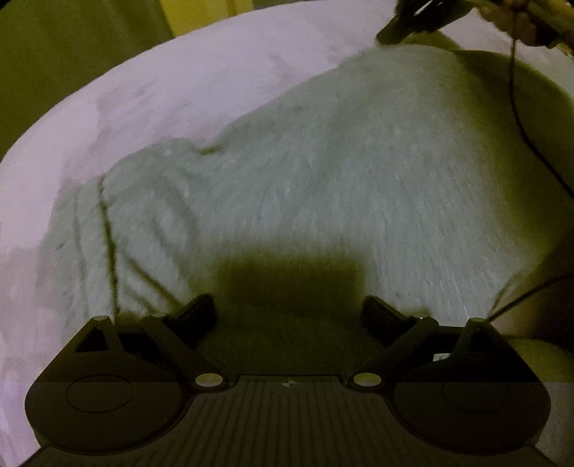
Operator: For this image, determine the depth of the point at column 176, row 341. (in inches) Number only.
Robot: 3
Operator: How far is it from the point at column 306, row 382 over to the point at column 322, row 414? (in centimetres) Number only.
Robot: 1
